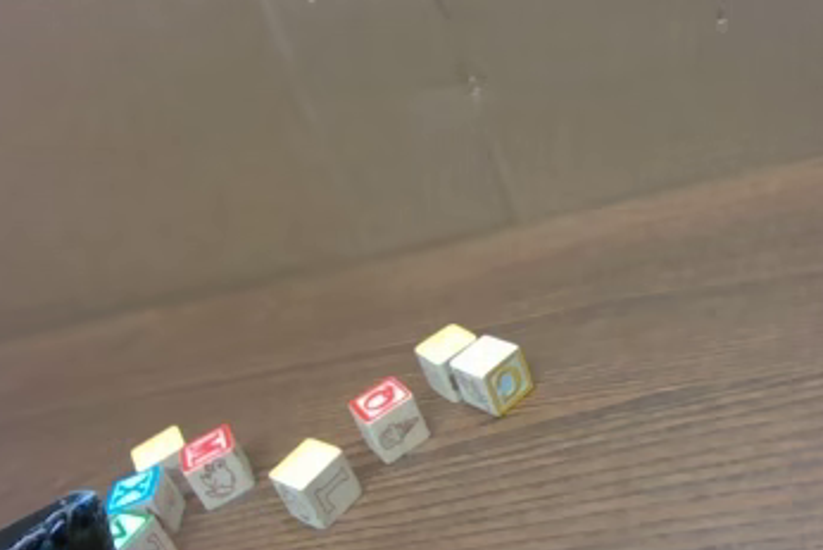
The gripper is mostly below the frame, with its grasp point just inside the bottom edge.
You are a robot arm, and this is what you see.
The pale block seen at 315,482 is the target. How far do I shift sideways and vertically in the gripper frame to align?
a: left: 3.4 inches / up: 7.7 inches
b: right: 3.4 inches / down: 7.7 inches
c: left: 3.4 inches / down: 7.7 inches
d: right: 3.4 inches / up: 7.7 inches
c: left: 3.4 inches / down: 7.7 inches
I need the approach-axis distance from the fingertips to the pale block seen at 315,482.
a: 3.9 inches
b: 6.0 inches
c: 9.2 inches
c: 9.2 inches
